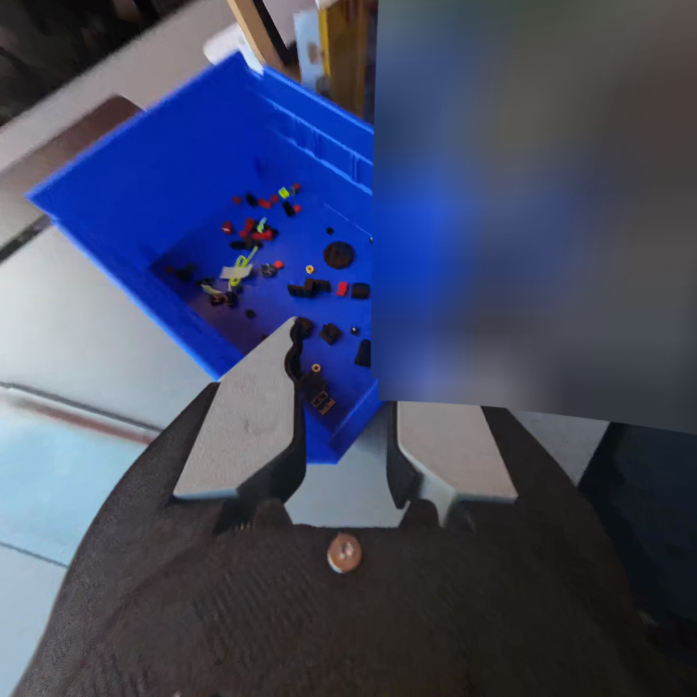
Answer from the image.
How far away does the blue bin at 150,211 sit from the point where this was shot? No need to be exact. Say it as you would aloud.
two hundred eighty-one millimetres

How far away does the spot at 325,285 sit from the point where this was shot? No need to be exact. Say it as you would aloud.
two hundred eighty-six millimetres

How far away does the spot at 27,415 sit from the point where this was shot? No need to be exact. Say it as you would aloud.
two hundred fifty-seven millimetres

